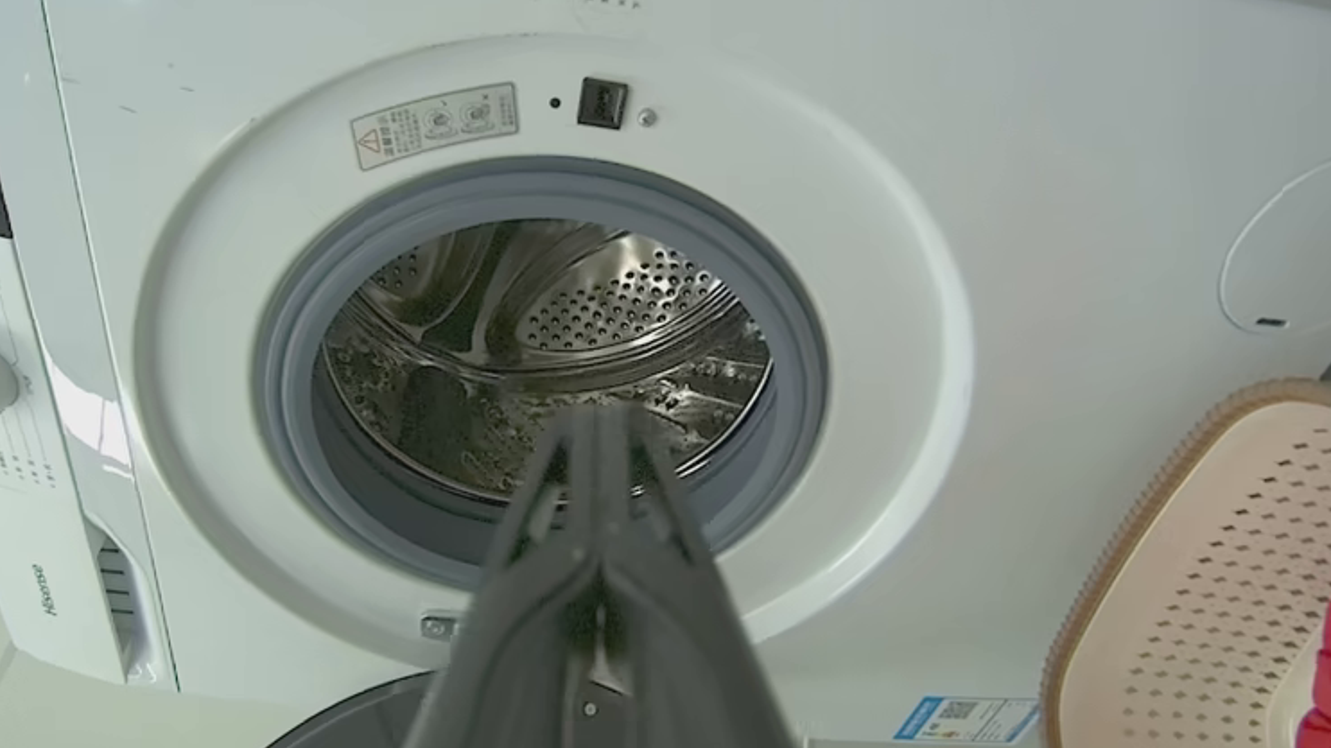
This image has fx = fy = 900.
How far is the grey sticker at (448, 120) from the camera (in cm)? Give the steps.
Physical span ≈ 8.0 cm
Opposite edges: (354, 144), (514, 104)
Span in pixels = √((514 − 354)² + (144 − 104)²) = 165 px
Depth = focal length × physical span ÷ span in pixels = 900 × 8.0 ÷ 165 = 43.6 cm
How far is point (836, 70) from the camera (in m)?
0.396
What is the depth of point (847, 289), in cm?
49.1
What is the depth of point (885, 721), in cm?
74.2
